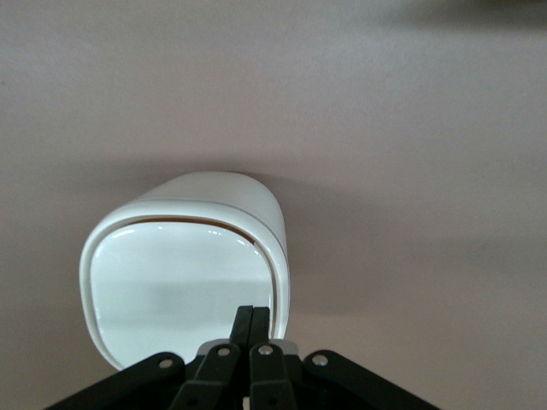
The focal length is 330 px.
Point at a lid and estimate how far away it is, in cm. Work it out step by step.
Position in the image: (169, 282)
Edge pixels: (91, 297), (273, 282)
Span in pixels = √((273 - 91)² + (297 - 282)²) = 183 px
Physical span ≈ 11.3 cm
Depth = focal length × physical span / span in pixels = 330 × 11.3 / 183 = 20.4 cm
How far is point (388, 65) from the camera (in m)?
0.272
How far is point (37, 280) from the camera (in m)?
0.342
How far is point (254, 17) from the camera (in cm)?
26.4
